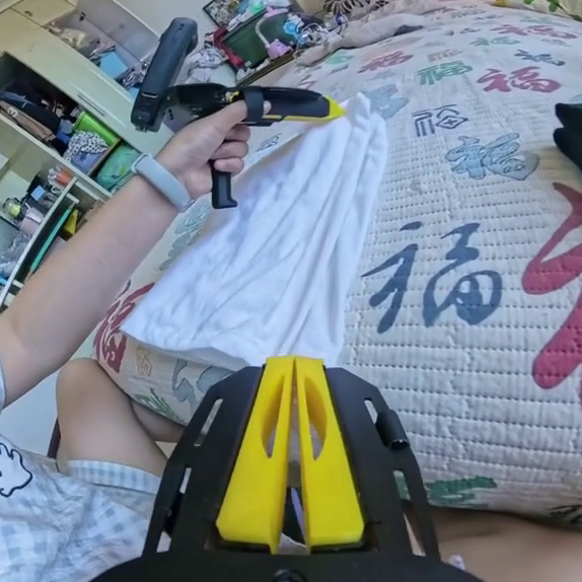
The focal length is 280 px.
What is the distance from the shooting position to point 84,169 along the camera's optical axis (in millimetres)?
1677

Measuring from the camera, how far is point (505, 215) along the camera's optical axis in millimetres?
170

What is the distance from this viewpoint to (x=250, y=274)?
270 millimetres

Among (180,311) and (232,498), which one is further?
(180,311)

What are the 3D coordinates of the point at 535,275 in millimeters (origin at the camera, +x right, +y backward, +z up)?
(145, -135, 19)

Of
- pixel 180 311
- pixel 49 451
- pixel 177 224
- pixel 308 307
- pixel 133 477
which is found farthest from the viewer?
pixel 49 451

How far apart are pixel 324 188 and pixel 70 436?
21.55 inches

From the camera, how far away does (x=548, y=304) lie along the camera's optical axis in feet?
0.398

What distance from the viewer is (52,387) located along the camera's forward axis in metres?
1.765

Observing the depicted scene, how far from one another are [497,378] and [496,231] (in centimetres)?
10.4

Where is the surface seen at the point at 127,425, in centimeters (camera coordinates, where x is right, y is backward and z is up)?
(-30.5, -42.8, -22.8)

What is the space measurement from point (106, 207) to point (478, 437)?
1.162 feet

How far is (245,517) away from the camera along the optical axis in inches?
1.98

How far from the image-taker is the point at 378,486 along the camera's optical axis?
57 millimetres

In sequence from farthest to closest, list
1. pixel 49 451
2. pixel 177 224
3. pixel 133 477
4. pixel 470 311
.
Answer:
pixel 49 451
pixel 177 224
pixel 133 477
pixel 470 311

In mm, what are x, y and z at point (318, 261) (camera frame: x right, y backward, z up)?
(22, -232, 25)

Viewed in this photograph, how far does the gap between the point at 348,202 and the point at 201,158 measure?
145 mm

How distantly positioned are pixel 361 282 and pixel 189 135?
0.209 m

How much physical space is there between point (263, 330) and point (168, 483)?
0.531ft

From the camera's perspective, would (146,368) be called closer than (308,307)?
No

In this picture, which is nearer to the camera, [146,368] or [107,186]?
[146,368]

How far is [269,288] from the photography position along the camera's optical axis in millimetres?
245

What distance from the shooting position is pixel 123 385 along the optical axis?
444mm
